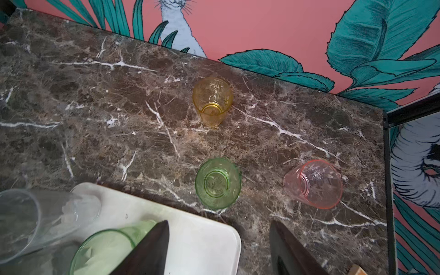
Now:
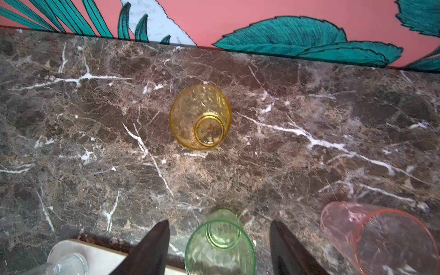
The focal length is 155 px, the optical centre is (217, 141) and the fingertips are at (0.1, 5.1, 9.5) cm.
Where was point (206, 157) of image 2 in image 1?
[207, 133]
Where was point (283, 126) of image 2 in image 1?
[262, 119]
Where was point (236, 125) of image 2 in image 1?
[230, 113]
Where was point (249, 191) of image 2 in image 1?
[236, 159]
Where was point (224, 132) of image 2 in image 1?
[222, 117]
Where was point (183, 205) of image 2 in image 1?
[187, 165]
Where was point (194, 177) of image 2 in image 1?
[197, 145]
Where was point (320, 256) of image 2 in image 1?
[282, 207]
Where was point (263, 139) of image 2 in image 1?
[248, 125]
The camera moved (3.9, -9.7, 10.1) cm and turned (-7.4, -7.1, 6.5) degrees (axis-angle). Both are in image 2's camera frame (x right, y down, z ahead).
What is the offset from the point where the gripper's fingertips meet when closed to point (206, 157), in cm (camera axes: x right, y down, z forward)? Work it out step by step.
In image 1: (207, 133)
Lens distortion: small
Corrected for the turn = (207, 133) rotated by (7.4, 7.1, -6.5) degrees = (224, 113)
Disparity in y = 113 - 157 = -44 px
Pixels from centre = 113 - 141 = -28 px
Depth = (focal length × move down - pixels from centre × move ahead) / disparity = (155 × (-9.7) - (-28) × 10.1) / (-44) = (-1503.5 - (-282.8)) / (-44) = -1220.7 / (-44) = 27.7 cm
Right of the camera ≈ -2.0 cm
Down from the camera ≈ 2.7 cm
From the fingertips = (right, down, depth) - fingertips = (-2.0, 2.7, 27.7) - (0.1, 5.1, 9.5) = (-2.1, -2.4, 18.2) cm
Would closing now pinch that exact spot? no
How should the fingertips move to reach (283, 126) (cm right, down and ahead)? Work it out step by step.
In image 1: (262, 119)
Lens distortion: small
Corrected for the turn = (262, 119) rotated by (7.4, 7.1, -6.5) degrees = (281, 90)
Disparity in y = 90 - 126 = -36 px
Pixels from centre = 90 - 141 = -51 px
Depth = (focal length × move down - pixels from centre × move ahead) / disparity = (155 × (-9.7) - (-51) × 10.1) / (-36) = (-1503.5 - (-515.1)) / (-36) = -988.4 / (-36) = 27.5 cm
Right of the camera ≈ 11.6 cm
Down from the camera ≈ -2.4 cm
From the fingertips = (right, down, depth) - fingertips = (11.6, -2.4, 27.5) - (0.1, 5.1, 9.5) = (11.5, -7.5, 18.0) cm
Would closing now pinch that exact spot? no
